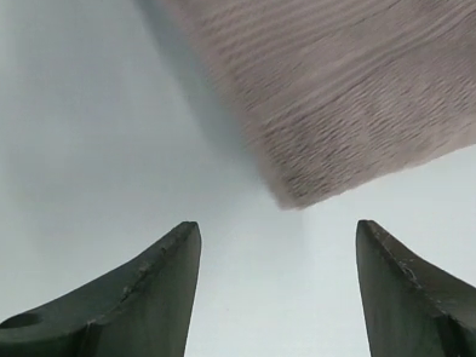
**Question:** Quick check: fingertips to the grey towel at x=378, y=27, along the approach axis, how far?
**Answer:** ~97mm

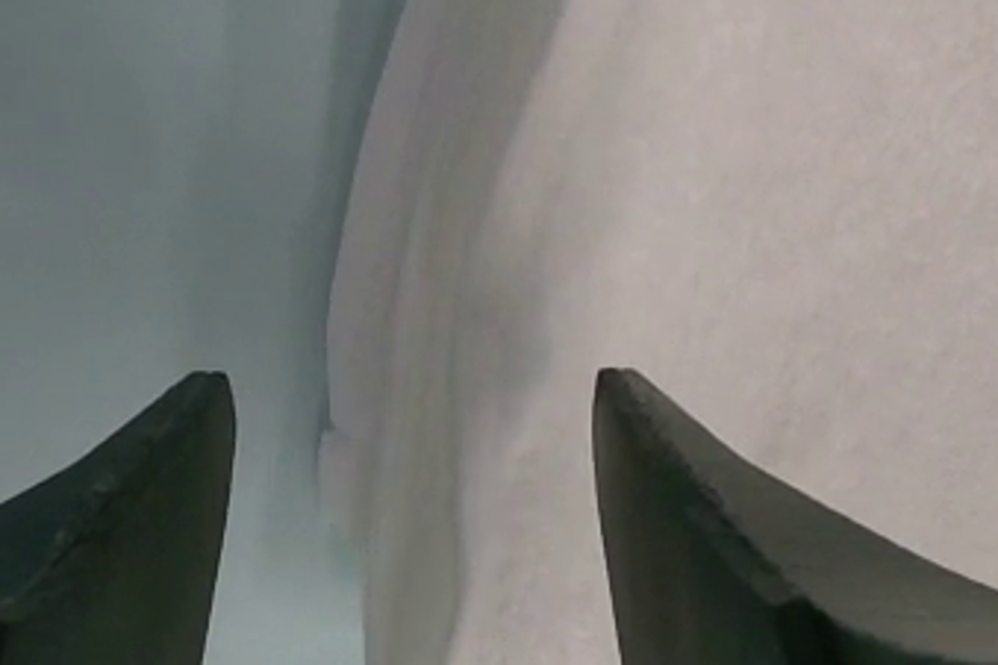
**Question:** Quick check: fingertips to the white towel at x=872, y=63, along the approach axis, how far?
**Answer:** ~54mm

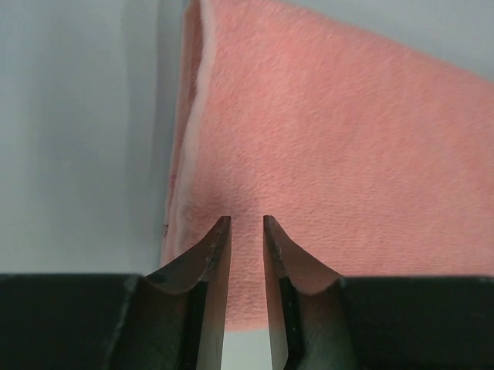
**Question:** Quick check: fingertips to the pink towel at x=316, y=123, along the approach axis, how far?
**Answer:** ~58mm

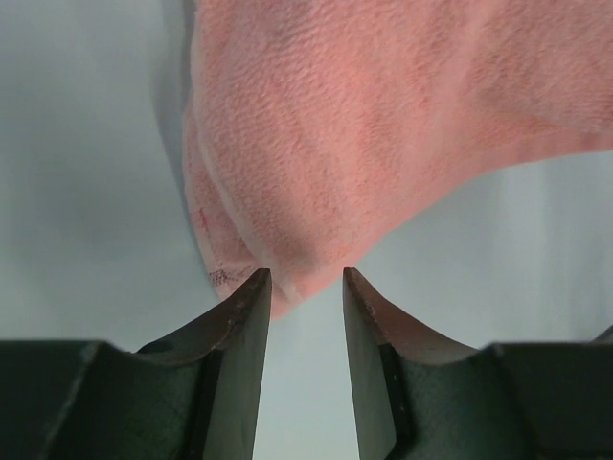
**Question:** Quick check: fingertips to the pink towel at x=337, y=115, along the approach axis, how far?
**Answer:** ~32mm

